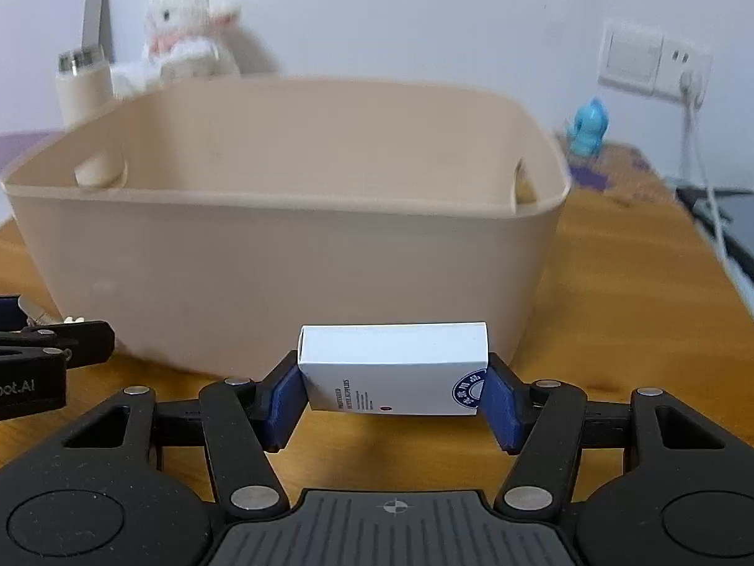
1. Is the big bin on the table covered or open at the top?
The bin is open at the top, with no lid on it.
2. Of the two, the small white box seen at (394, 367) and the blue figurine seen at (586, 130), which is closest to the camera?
the small white box
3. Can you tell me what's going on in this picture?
A black gripper holds a small white box in front of a large beige plastic bin on a wooden table, with a few items and a wall socket in the background.
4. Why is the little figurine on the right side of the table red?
The little figurine on the right is actually blue, not red.
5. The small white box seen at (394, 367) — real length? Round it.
roughly 5 cm
